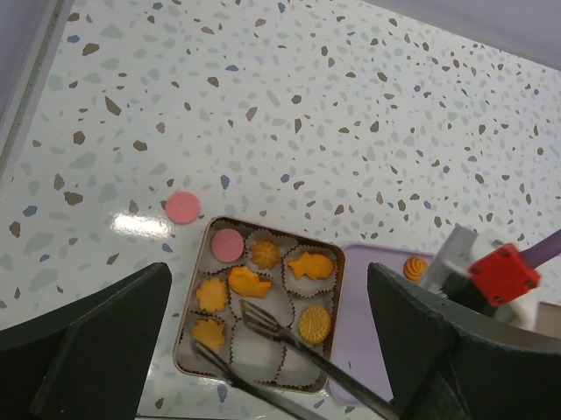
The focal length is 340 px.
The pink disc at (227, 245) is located 302 millimeters from the end effector's fingertips.
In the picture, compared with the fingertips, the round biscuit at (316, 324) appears lower.
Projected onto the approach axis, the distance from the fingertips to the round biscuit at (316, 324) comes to 105 millimeters.
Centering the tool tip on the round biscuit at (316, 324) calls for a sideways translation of 47 millimeters to the right.
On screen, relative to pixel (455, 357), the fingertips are higher.
